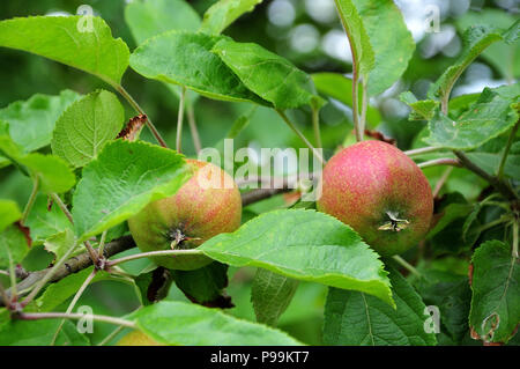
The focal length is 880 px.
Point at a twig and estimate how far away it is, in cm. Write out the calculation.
Pixel: (75, 317)
Opposite edges: (19, 315), (134, 323)
Span in the image = √((134 - 19)² + (323 - 315)²) = 115 px
Physical span ≈ 4.7 cm
Depth = focal length × physical span / span in the image = 880 × 4.7 / 115 = 36.0 cm
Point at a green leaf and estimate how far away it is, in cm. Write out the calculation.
Pixel: (305, 251)
Opposite edges: (206, 242), (381, 267)
Span in the image = √((381 - 206)² + (267 - 242)²) = 177 px
Physical span ≈ 7.5 cm
Depth = focal length × physical span / span in the image = 880 × 7.5 / 177 = 37.3 cm
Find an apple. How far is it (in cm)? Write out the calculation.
Pixel: (378, 196)
Opposite edges: (333, 156), (424, 235)
Span in the image = √((424 - 333)² + (235 - 156)²) = 121 px
Physical span ≈ 5.5 cm
Depth = focal length × physical span / span in the image = 880 × 5.5 / 121 = 40.0 cm
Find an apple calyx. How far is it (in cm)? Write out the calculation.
Pixel: (394, 222)
Opposite edges: (378, 228), (409, 222)
Span in the image = √((409 - 378)² + (228 - 222)²) = 32 px
Physical span ≈ 1.4 cm
Depth = focal length × physical span / span in the image = 880 × 1.4 / 32 = 38.5 cm
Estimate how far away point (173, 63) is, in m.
0.426
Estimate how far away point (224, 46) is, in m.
0.428
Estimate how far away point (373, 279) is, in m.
0.352
